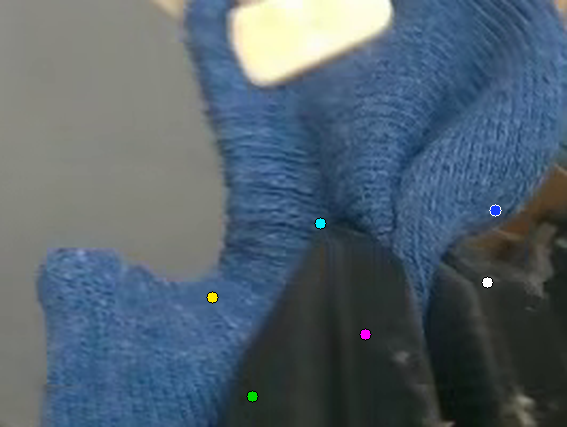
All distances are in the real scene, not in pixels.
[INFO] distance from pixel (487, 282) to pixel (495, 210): 2 cm.
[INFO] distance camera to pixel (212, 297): 10 cm.
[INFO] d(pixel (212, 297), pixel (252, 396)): 3 cm.
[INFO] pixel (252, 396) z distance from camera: 7 cm.
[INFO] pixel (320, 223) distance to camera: 10 cm.
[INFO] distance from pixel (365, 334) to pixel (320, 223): 3 cm.
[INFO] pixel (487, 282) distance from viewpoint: 9 cm.
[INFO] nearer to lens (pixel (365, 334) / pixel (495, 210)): Pixel (365, 334).
